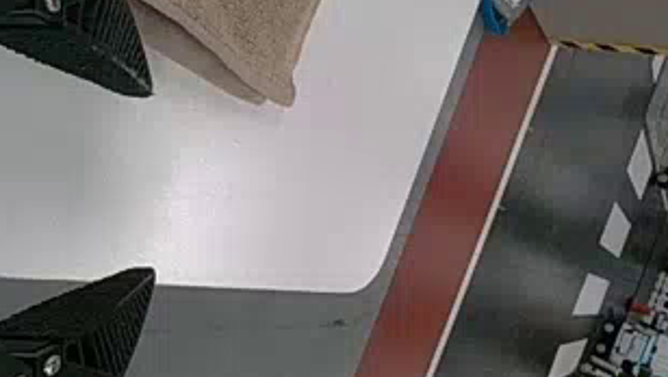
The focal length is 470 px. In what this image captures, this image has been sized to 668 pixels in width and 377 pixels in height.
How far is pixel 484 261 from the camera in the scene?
3068 mm

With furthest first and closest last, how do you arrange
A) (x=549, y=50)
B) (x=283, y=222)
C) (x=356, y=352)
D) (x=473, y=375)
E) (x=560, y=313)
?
(x=560, y=313), (x=473, y=375), (x=549, y=50), (x=356, y=352), (x=283, y=222)

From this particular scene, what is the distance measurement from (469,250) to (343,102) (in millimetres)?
2621

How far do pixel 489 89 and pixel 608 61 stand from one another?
2.207m

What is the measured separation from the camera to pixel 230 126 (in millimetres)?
285

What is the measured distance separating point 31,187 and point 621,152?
240.96 inches

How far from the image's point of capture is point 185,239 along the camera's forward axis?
28.4cm

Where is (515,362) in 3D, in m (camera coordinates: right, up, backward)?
(1.702, -1.645, -4.477)

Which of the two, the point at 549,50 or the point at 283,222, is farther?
the point at 549,50

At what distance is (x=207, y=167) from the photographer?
281 mm

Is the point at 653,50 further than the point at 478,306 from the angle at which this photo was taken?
No

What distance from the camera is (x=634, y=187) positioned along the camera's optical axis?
21.611 ft

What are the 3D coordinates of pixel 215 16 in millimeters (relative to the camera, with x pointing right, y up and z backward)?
(-64, 93, -250)

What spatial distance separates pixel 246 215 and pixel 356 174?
0.113 metres

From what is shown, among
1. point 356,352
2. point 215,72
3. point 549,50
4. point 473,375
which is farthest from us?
point 473,375

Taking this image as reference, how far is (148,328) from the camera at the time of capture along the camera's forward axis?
124.5 centimetres

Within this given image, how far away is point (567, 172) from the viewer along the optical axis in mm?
3910

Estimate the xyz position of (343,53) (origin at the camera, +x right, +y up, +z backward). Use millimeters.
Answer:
(7, 98, -338)

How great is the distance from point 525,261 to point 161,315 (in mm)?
3184

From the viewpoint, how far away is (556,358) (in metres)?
5.957

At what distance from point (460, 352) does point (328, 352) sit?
159.0 cm

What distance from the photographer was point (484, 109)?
7.938 ft

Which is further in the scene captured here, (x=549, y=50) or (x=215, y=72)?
(x=549, y=50)
